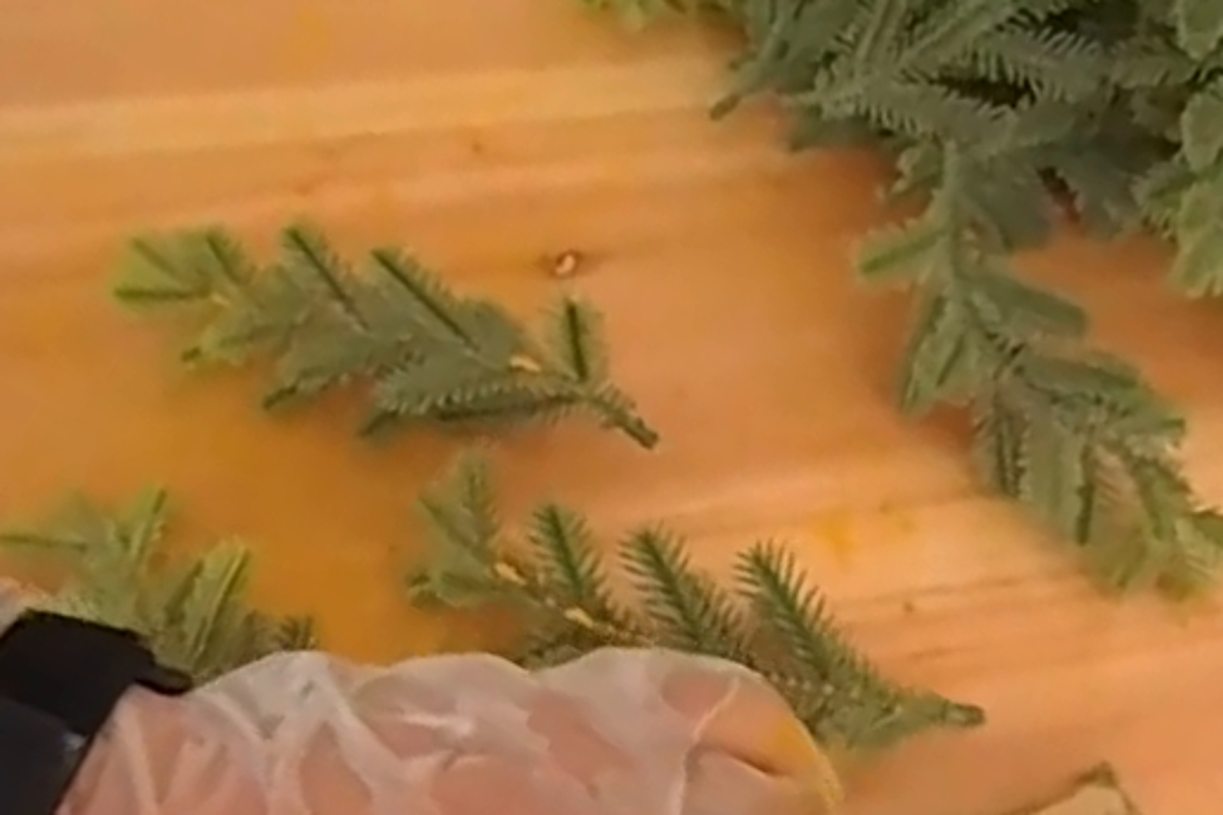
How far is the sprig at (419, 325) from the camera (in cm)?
34.7
